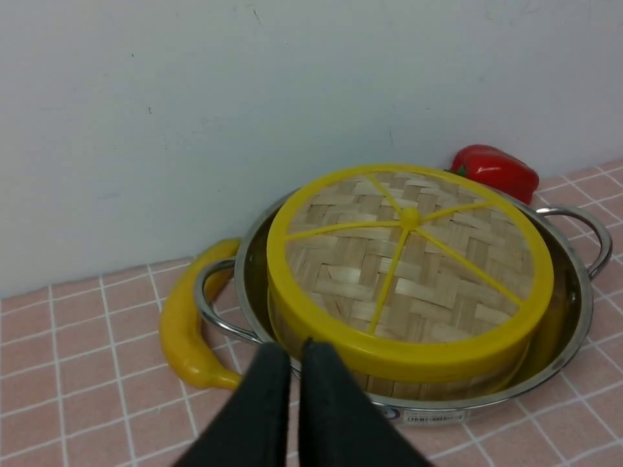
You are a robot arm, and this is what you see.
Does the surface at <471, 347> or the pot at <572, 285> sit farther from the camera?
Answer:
The pot at <572, 285> sits farther back.
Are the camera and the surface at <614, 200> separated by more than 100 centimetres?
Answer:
no
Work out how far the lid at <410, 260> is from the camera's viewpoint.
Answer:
Roughly 42.0 centimetres.
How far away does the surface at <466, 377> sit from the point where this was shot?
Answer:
Roughly 39.5 centimetres from the viewpoint.
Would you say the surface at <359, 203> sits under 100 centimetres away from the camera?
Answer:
yes
